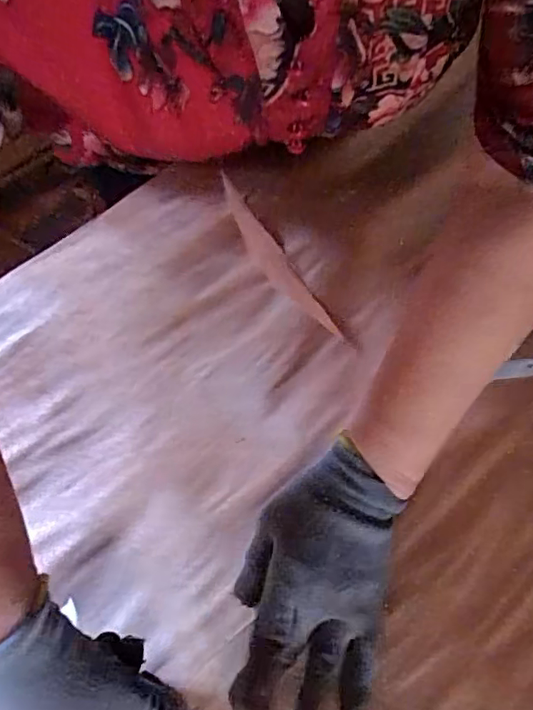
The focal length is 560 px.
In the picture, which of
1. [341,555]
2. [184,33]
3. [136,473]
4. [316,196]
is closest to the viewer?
[184,33]

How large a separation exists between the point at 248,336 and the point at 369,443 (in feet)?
0.46

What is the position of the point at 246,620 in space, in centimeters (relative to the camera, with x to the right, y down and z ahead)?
(-1.3, 17.4, 36.5)

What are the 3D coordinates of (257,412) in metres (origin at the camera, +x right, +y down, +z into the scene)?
(-0.007, 0.043, 0.420)

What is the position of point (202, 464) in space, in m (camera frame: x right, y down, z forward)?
(-0.047, 0.081, 0.410)

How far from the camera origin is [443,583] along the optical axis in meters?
0.36

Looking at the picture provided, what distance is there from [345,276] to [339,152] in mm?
116

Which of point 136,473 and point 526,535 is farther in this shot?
point 136,473

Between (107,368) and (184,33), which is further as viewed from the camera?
(107,368)

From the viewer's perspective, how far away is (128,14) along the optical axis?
24.8cm

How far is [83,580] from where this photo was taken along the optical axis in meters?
0.37

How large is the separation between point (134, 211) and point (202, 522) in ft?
0.90

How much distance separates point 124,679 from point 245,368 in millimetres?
218

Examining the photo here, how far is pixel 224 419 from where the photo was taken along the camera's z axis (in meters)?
0.42

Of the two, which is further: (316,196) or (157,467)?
(316,196)

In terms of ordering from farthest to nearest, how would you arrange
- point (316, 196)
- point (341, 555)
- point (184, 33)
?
point (316, 196)
point (341, 555)
point (184, 33)

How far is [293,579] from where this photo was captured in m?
0.33

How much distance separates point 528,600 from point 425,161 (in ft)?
1.10

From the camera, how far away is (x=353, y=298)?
43.7 cm

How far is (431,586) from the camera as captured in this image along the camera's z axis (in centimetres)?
36.4

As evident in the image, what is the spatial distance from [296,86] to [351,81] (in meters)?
0.03

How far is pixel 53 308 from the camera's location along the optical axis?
17.86 inches

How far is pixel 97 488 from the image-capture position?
404 mm
